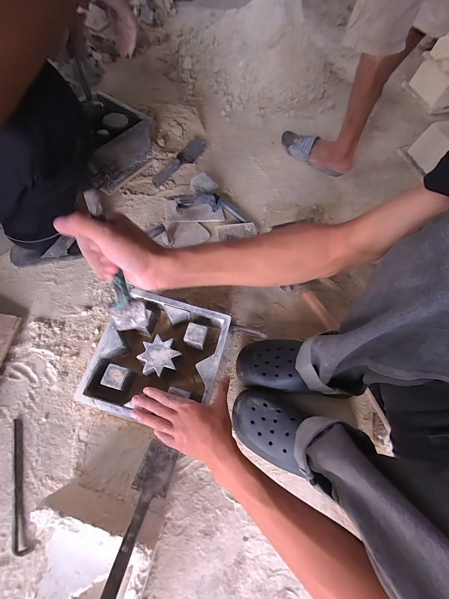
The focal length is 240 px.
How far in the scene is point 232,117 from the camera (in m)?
0.99

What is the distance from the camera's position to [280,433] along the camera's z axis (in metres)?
0.45

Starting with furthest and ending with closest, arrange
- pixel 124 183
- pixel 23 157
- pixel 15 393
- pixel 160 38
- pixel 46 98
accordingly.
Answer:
pixel 160 38, pixel 124 183, pixel 15 393, pixel 23 157, pixel 46 98

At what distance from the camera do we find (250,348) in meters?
0.53

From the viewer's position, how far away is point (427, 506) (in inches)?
7.57

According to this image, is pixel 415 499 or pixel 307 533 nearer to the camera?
pixel 415 499

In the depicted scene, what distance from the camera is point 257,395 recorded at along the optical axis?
0.48 metres

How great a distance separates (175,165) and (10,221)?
1.695 ft

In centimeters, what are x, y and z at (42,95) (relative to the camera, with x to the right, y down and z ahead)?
(-19.4, -21.5, 24.7)

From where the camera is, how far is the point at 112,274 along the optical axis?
0.29 m

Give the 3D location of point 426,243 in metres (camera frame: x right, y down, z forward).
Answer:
(0.144, -0.039, 0.179)

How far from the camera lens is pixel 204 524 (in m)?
0.43

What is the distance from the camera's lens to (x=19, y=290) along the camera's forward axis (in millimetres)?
584

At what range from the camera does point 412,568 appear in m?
0.16

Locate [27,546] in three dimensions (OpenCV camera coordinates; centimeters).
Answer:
(-35.5, 44.3, 39.3)

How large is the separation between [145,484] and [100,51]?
5.003ft

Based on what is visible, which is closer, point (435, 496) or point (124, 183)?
point (435, 496)

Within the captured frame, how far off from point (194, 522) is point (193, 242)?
648mm

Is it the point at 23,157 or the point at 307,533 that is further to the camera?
the point at 23,157

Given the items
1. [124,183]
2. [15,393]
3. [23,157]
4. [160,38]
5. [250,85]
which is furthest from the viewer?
[160,38]

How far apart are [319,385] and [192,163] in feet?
2.65

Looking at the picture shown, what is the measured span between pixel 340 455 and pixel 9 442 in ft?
2.01

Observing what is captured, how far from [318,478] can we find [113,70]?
1505 millimetres
